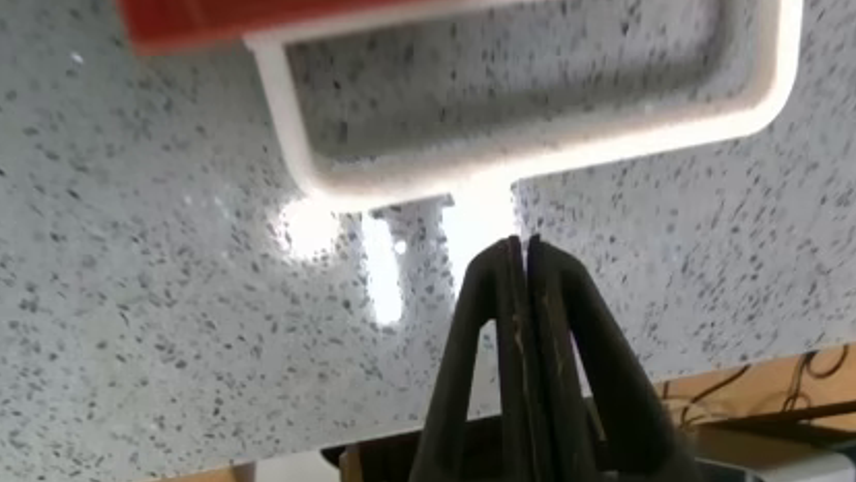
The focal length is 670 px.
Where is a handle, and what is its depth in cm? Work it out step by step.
Pixel: (592, 139)
Edges: (276, 127), (799, 27)
Span in the image = √((799 − 276)² + (127 − 27)²) = 532 px
True span ≈ 14.7 cm
Distance = focal length × true span ÷ span in the image = 670 × 14.7 ÷ 532 = 18.5 cm
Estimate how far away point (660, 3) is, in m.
0.21
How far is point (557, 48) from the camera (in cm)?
21.1
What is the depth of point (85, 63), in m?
0.19
